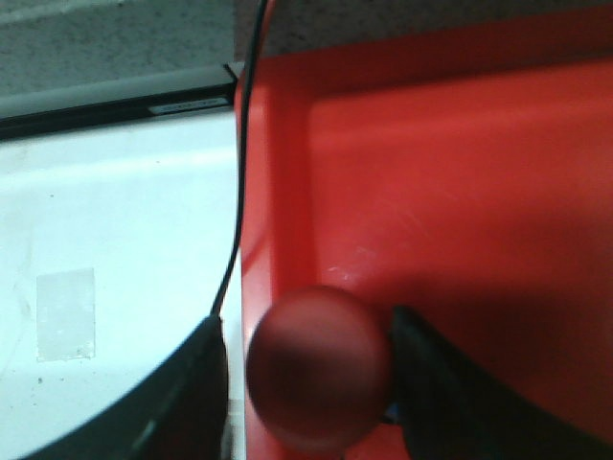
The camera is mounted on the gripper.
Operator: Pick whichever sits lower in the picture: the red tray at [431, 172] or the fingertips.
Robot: the fingertips
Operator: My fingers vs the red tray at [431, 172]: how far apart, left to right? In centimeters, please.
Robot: right: 5.0 cm
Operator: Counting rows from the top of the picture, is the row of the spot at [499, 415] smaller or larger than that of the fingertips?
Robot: larger
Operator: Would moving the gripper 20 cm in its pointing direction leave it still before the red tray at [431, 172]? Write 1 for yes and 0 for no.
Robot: 0
